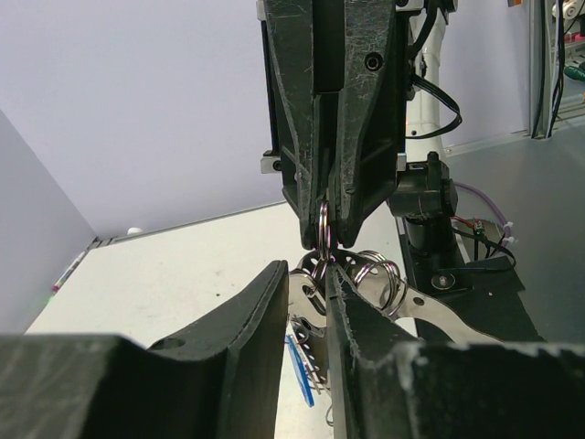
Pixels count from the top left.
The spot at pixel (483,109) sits 74.2 cm from the camera.
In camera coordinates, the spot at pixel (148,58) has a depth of 77.3 cm.
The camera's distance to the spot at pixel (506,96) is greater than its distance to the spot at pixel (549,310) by 29.3 cm.
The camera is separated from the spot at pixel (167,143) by 87.0 cm.
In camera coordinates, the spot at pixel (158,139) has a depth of 86.6 cm.
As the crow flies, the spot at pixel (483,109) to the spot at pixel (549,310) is 45.2 cm.
